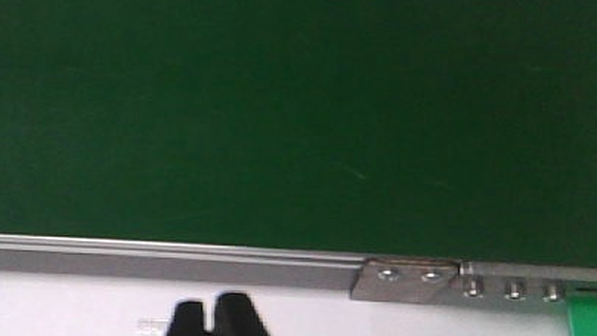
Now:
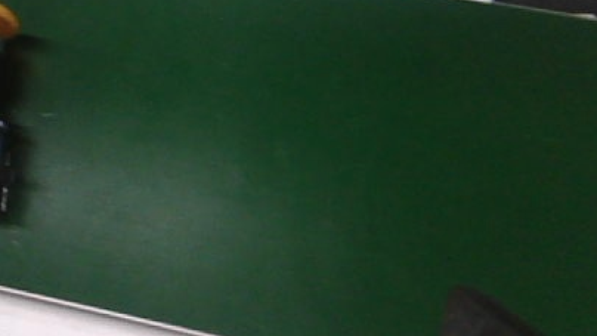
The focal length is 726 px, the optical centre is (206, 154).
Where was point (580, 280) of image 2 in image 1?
[432, 142]
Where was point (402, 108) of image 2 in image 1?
[259, 19]
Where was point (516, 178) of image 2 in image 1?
[366, 63]
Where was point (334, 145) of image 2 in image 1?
[201, 59]
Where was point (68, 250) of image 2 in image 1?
out of view
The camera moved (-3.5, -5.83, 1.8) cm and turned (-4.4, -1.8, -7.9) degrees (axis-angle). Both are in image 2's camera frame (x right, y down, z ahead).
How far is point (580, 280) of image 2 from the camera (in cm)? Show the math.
Same point in image 1: (432, 142)
Lens distortion: small
Without the rotation = (432, 142) rotated by (4.4, 1.8, 7.9) degrees = (461, 119)
Shift in y = 119 - 280 = -161 px
Pixels from centre = 119 - 154 = -35 px
Depth = (focal length * move down - pixels from centre * move ahead) / shift = (726 * (-5.83) - (-35) * 1.8) / (-161) = (-4232.58 - (-63)) / (-161) = -4169.58 / (-161) = 25.9 cm
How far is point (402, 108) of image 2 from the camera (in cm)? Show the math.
Same point in image 1: (259, 19)
Lens distortion: small
Without the rotation = (259, 19) rotated by (4.4, 1.8, 7.9) degrees = (305, -30)
Shift in y = -30 - 108 = -138 px
Pixels from centre = -30 - 154 = -184 px
Depth = (focal length * move down - pixels from centre * move ahead) / shift = (726 * (-5.83) - (-184) * 1.8) / (-138) = (-4232.58 - (-331.2)) / (-138) = -3901.38 / (-138) = 28.3 cm
